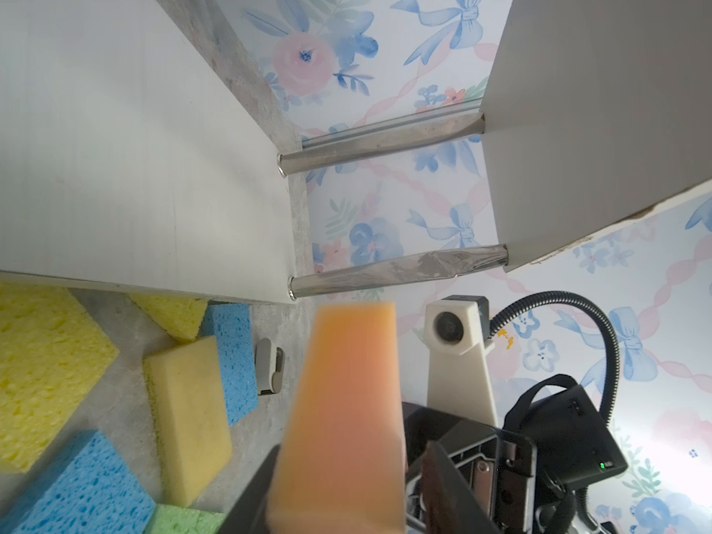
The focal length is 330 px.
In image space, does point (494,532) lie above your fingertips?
no

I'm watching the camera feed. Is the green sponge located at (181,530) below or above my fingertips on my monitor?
below

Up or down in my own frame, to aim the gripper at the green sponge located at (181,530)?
down

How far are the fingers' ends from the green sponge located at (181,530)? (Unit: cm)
approximately 24.5 cm

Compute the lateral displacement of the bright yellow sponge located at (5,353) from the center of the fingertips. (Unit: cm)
left by 17.4 cm

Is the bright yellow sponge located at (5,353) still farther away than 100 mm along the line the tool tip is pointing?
no

